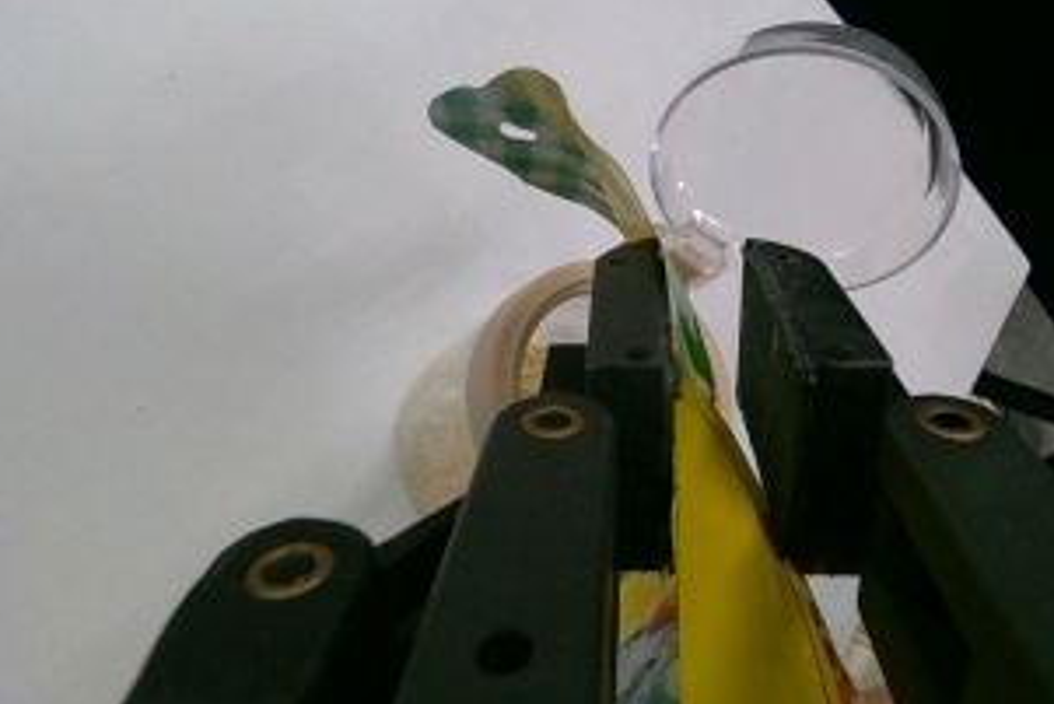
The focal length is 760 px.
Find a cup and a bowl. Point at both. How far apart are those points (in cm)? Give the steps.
Cup: pixel (803, 152), depth ≈ 20.5 cm
Bowl: pixel (481, 383), depth ≈ 19.9 cm
Offset across the image ≈ 10.5 cm
Depth offset = 20.5 - 19.9 = 0.6 cm
Straight-line distance = √(offset across the image² + depth offset²) = √(10.5² + 0.6²) = 10.5 cm
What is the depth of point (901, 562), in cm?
7.5
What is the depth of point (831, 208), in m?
0.215
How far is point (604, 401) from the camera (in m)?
0.082
